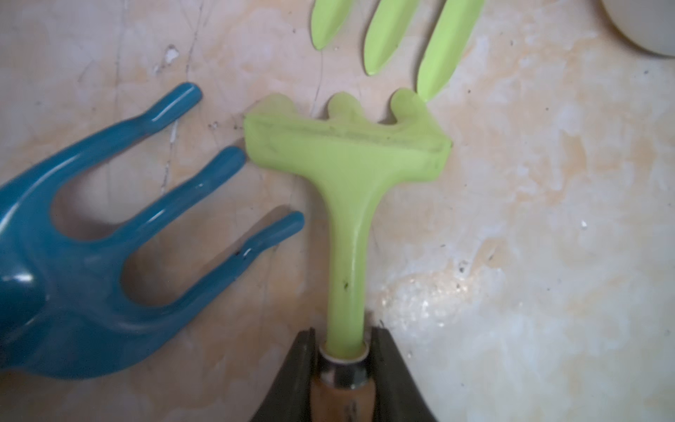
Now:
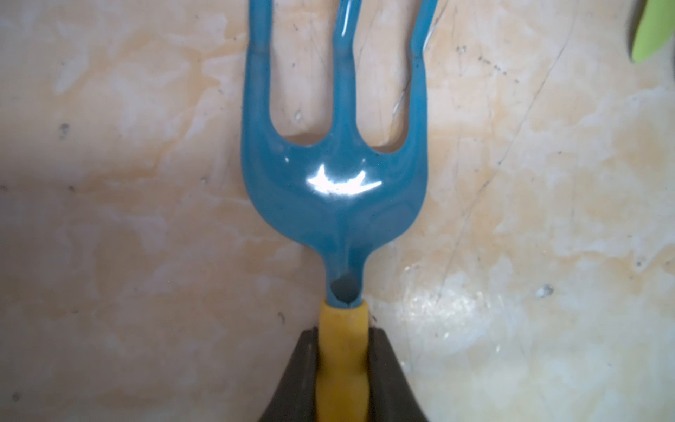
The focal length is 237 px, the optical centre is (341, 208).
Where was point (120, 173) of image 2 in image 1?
out of view
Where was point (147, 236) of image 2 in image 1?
out of view
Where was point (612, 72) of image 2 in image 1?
[376, 92]
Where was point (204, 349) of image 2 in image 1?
out of view
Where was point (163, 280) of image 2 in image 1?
out of view
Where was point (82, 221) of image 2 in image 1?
out of view
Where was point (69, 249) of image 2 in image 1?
out of view
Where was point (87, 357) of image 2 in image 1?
out of view
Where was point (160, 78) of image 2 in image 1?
out of view
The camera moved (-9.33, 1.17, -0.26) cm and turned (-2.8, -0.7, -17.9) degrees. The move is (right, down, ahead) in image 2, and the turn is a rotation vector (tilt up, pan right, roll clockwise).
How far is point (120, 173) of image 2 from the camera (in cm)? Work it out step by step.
Same point in image 1: out of view, so can't triangulate
Depth by eye ≈ 9.3 cm
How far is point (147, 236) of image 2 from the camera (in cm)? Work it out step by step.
Same point in image 1: out of view, so can't triangulate
Depth by eye ≈ 9.3 cm
